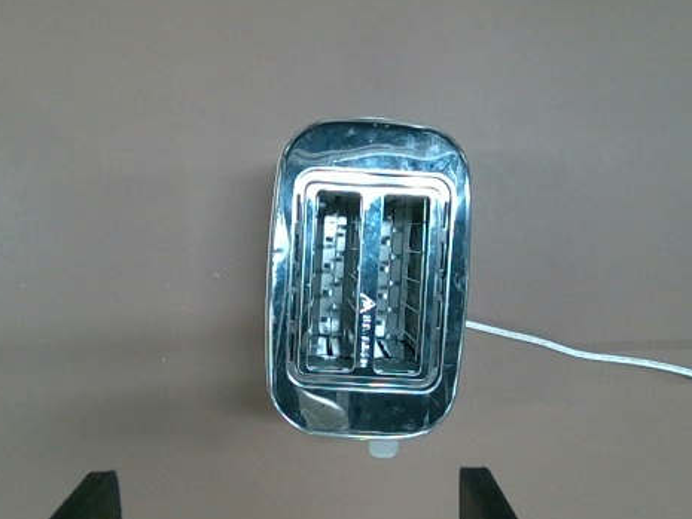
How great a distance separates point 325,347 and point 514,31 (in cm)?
40.8

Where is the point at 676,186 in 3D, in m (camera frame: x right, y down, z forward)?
(0.361, -0.080, 0.639)

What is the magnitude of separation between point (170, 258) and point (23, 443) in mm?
261

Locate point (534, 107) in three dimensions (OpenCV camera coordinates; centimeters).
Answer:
(20.4, -16.4, 63.0)

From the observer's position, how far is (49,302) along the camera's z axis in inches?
23.93

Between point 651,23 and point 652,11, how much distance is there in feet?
0.042

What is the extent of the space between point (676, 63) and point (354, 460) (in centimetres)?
55.7

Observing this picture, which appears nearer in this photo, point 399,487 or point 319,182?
point 319,182

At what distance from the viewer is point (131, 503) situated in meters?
0.618

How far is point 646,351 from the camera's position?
642 millimetres

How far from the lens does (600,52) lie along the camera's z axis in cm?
63.1

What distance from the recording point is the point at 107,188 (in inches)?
23.95

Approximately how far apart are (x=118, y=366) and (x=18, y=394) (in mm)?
114

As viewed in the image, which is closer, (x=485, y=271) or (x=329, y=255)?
(x=329, y=255)

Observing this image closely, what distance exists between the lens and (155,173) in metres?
0.611

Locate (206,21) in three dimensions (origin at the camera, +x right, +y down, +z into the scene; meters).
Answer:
(-0.149, -0.253, 0.610)

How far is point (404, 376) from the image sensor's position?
1.473 ft

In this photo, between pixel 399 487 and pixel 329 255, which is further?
pixel 399 487

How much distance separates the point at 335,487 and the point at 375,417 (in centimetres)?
22.9

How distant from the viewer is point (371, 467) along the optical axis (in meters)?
0.631

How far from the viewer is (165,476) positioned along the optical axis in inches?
24.37
